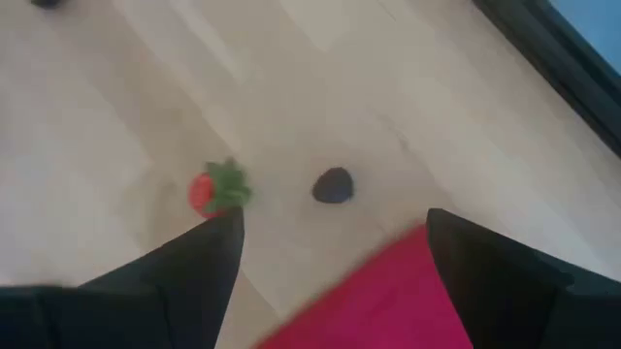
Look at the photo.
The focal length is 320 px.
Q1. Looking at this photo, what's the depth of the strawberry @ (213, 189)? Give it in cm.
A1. 18.7 centimetres

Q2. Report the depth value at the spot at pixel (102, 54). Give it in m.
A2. 0.224 metres

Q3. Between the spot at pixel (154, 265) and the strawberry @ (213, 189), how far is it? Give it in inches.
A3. 4.9 inches

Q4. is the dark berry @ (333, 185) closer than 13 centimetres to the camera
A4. No

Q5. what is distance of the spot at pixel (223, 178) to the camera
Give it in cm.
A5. 19.4 centimetres

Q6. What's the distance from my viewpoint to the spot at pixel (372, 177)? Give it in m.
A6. 0.202 metres

